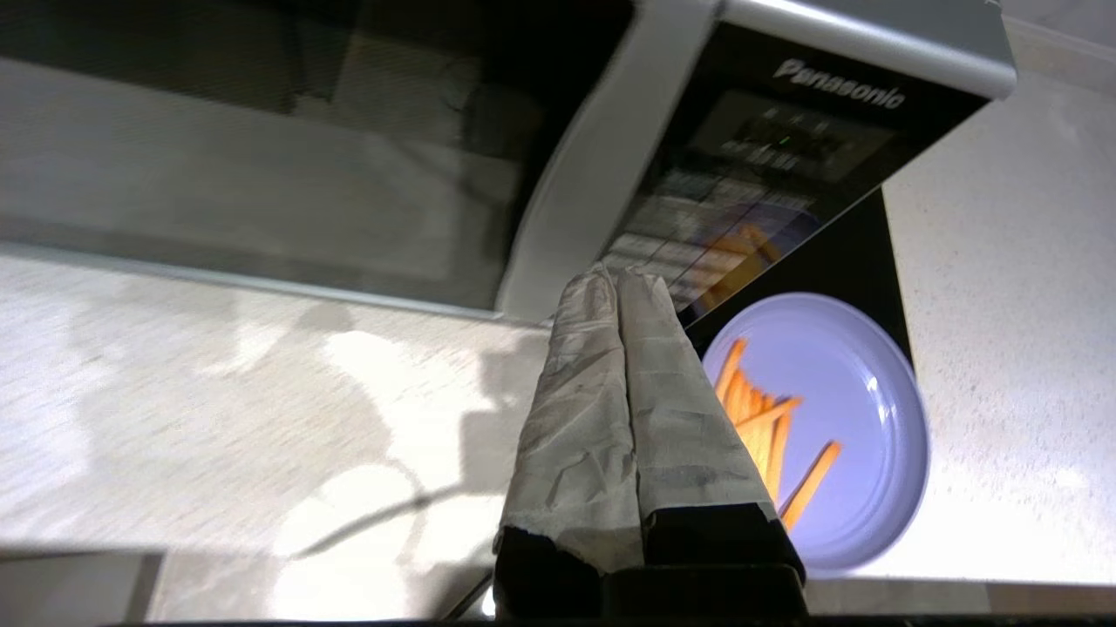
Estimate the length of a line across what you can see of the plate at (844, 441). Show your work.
Actual span ≈ 20.5 cm
Opposite edges: (771, 297), (895, 541)
Span in the image = √((895 − 771)² + (541 − 297)²) = 274 px
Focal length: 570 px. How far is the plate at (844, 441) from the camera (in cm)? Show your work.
Distance = focal length × actual span ÷ span in the image = 570 × 20.5 ÷ 274 = 42.6 cm
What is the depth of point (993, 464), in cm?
50.3
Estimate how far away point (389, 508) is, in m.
0.35
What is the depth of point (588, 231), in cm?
26.2
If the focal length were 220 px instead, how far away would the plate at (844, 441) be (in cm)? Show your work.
Distance = focal length × actual span ÷ span in the image = 220 × 20.5 ÷ 274 = 16.5 cm
